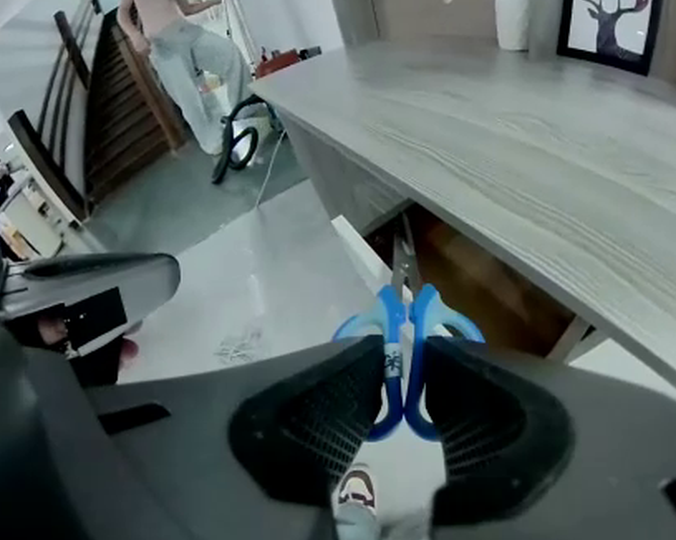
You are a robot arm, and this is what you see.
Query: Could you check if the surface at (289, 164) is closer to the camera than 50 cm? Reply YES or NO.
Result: NO.
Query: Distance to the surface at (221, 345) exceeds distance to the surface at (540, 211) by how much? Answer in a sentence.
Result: How much farther the surface at (221, 345) is than the surface at (540, 211) from the camera: 68.5 cm.
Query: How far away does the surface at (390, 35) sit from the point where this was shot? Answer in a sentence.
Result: The distance between the camera and the surface at (390, 35) comes out to 54.6 cm.
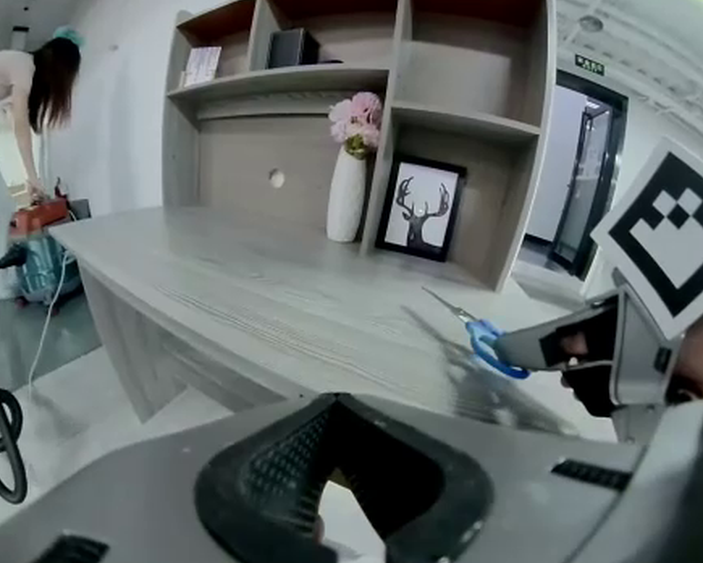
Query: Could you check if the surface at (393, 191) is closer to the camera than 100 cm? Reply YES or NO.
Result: YES.
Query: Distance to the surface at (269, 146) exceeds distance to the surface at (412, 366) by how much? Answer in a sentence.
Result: How much farther the surface at (269, 146) is than the surface at (412, 366) from the camera: 36.9 cm.
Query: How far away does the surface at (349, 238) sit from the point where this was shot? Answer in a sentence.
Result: The distance between the camera and the surface at (349, 238) comes out to 51.9 cm.
